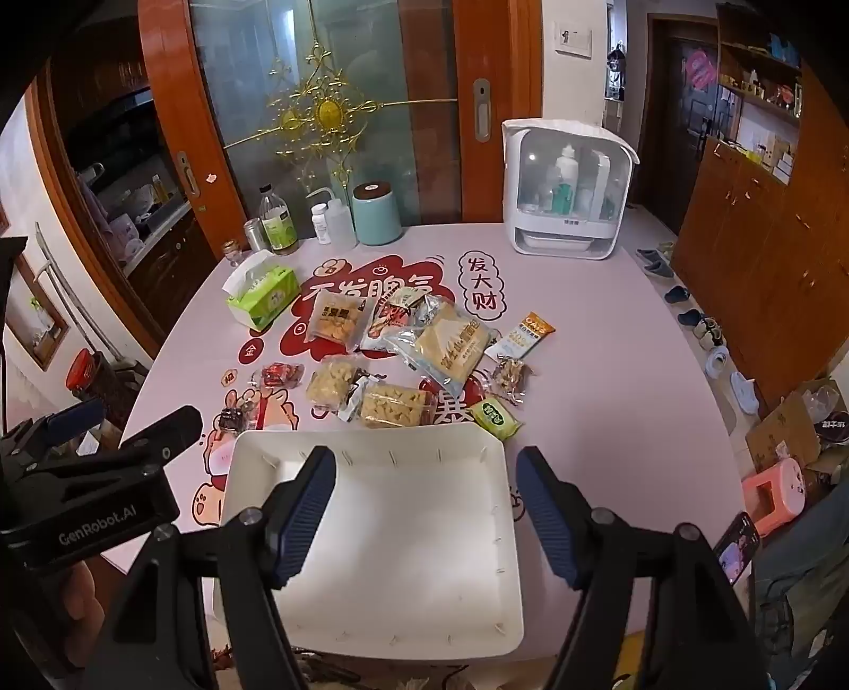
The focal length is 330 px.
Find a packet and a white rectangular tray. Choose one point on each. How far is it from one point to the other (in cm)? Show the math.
Packet: at (487, 413), depth ≈ 42.7 cm
White rectangular tray: at (411, 569), depth ≈ 32.1 cm
Offset in the image plane ≈ 19.7 cm
Depth offset = 42.7 − 32.1 = 10.6 cm
Total distance = √(offset in the image plane² + depth offset²) = √(19.7² + 10.6²) = 22.4 cm
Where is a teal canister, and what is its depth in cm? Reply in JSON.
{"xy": [372, 202], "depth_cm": 64.5}
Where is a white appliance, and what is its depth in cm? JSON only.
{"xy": [582, 224], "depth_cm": 56.5}
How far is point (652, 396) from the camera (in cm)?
42.8
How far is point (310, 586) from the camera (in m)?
0.308
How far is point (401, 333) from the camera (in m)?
0.473
